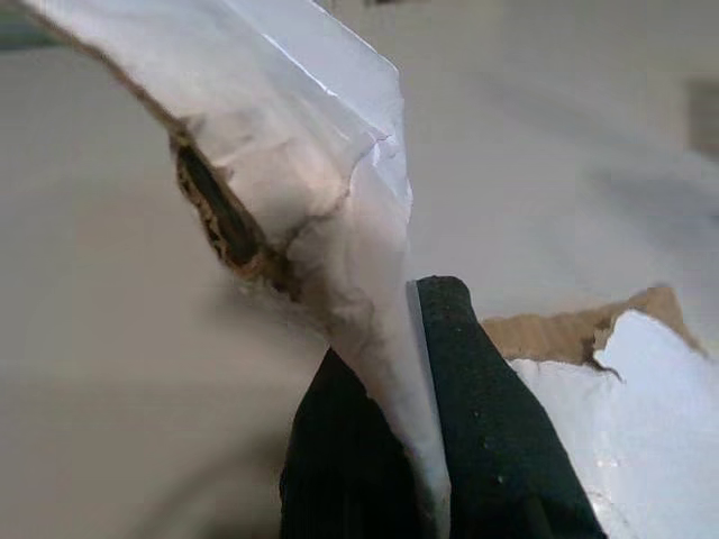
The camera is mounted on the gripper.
- What's the depth to the surface at (x=615, y=442)?
1. 69mm
2. 103mm
- 2
- Figure out the depth difference between the surface at (x=674, y=341) and the closer surface at (x=494, y=474)
1. 117mm
2. 65mm
3. 209mm
- 2
- What depth would a depth sensor at the camera report for the surface at (x=690, y=284)?
1. 294mm
2. 144mm
- 2
- How far from the camera would you say the surface at (x=658, y=365) is?
1. 112mm
2. 39mm
3. 66mm
4. 23mm
- 1
- How far back from the lens is the surface at (x=554, y=340)?
1. 126mm
2. 255mm
3. 179mm
4. 89mm
- 1
- Give the depth of the surface at (x=585, y=299) relative to the camera.
1. 1404mm
2. 143mm
3. 655mm
4. 306mm
- 2
- Estimate the real-world distance between the surface at (x=690, y=284) and the surface at (x=658, y=365).
1. 92mm
2. 25mm
3. 174mm
4. 48mm
- 4
